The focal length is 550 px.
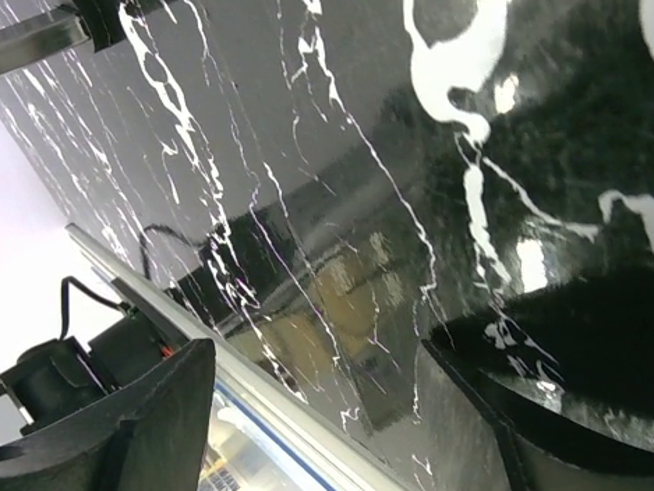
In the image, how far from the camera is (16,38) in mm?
183

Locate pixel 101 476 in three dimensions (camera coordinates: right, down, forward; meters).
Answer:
(-0.030, 0.031, 0.070)

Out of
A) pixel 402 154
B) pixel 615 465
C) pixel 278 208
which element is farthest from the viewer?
pixel 278 208

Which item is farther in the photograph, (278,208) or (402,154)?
(278,208)

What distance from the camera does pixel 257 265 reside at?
0.726 ft

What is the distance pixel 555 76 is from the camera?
0.077 m

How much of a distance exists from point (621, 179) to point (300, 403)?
9.97 inches

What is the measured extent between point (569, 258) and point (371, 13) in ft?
0.179

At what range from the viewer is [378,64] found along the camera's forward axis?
0.338 ft

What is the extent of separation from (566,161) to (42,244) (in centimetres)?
80.0

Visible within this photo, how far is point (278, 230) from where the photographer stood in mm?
184

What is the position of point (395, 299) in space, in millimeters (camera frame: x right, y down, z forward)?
(19, 15, 148)

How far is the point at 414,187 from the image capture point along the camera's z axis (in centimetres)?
11.5

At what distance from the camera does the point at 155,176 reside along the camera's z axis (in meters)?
0.262

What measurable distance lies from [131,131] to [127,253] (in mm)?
232

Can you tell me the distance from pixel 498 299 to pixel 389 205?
0.032 metres

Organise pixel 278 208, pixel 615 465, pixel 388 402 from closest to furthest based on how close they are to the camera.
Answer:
pixel 615 465 → pixel 278 208 → pixel 388 402

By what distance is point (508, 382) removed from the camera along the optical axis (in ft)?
0.422

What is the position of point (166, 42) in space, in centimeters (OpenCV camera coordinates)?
(-4.9, -6.1, 16.8)

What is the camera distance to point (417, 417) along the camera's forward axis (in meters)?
0.183

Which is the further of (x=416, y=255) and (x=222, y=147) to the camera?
(x=222, y=147)

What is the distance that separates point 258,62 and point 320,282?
0.246 ft

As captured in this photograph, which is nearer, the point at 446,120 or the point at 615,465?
the point at 615,465
